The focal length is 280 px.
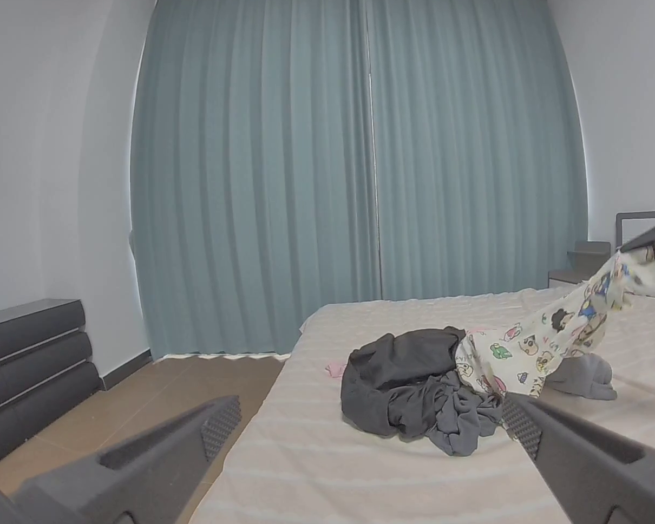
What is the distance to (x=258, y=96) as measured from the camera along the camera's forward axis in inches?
65.64

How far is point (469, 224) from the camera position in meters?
1.675

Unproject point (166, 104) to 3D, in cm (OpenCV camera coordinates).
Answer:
(-115.8, -108.4, 169.7)

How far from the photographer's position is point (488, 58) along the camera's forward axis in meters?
1.525

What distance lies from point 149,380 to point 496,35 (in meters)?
3.394

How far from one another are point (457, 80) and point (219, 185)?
1742mm

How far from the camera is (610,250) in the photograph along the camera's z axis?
1.305m

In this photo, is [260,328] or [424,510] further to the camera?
[260,328]

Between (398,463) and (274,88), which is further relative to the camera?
(274,88)

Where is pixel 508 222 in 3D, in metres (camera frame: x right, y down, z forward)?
(1.221, -0.270, 1.651)

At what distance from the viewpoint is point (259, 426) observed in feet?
1.719

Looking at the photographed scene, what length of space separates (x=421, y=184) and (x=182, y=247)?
162.1 cm

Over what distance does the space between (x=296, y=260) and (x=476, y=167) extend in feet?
4.337

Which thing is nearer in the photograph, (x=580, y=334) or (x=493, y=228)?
(x=580, y=334)

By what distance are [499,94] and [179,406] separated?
2760 mm

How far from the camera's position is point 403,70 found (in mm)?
1584

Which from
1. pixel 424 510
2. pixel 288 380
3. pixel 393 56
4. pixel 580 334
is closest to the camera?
pixel 424 510

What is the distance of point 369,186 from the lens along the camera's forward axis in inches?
65.72

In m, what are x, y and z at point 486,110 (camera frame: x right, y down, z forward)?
(1.058, -1.049, 1.579)

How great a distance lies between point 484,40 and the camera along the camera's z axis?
1511 mm

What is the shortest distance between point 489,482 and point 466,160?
5.909ft

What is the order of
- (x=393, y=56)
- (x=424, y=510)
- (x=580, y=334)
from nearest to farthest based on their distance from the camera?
(x=424, y=510)
(x=580, y=334)
(x=393, y=56)

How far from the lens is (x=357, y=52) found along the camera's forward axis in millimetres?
1583
